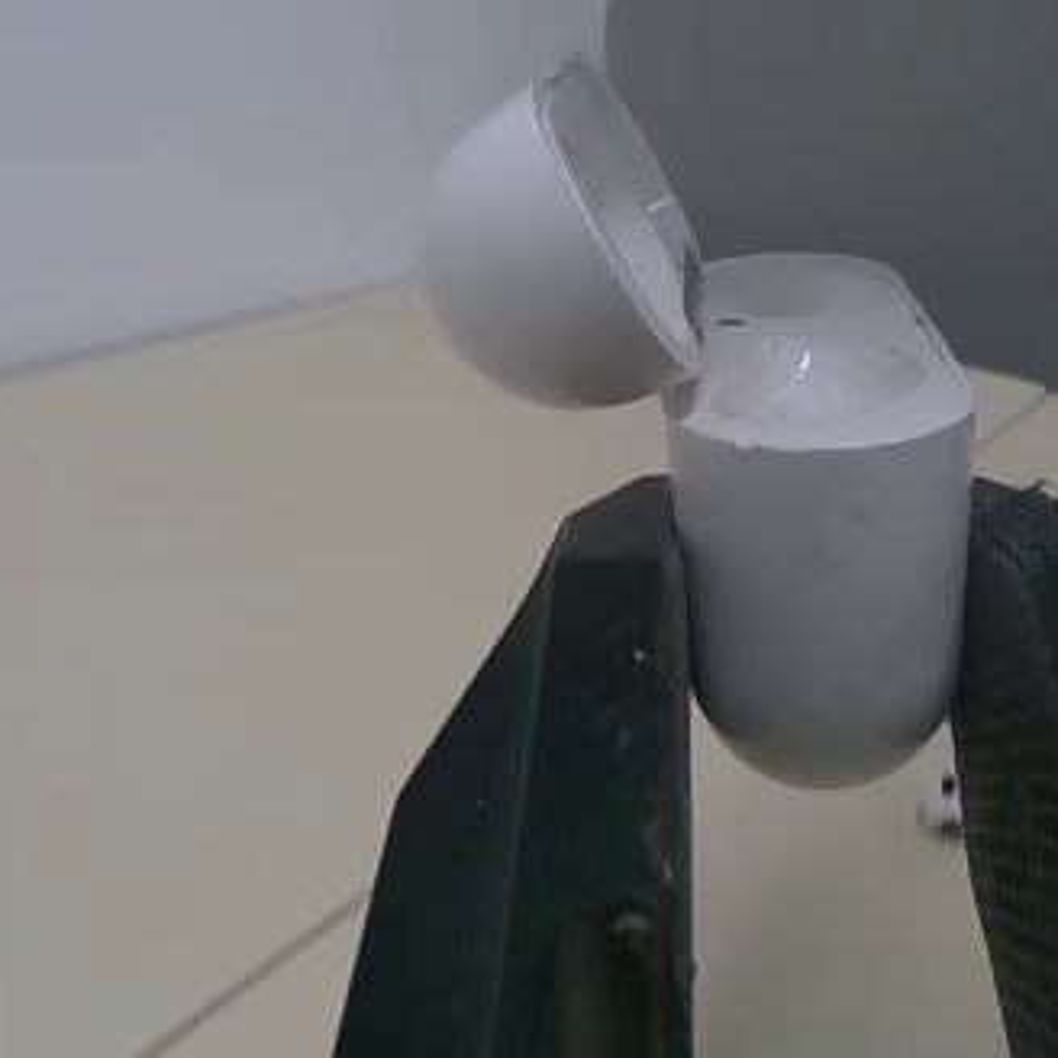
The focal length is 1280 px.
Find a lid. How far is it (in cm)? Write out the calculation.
Position in the image: (562, 266)
Opposite edges: (480, 125), (637, 399)
Size in pixels = √((637 - 480)² + (399 - 125)²) = 316 px
Physical size ≈ 2.0 cm
Depth = focal length × physical size / size in pixels = 1280 × 2.0 / 316 = 8.1 cm
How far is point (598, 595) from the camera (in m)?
0.075
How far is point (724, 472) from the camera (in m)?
0.078
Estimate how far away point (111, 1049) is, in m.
0.251
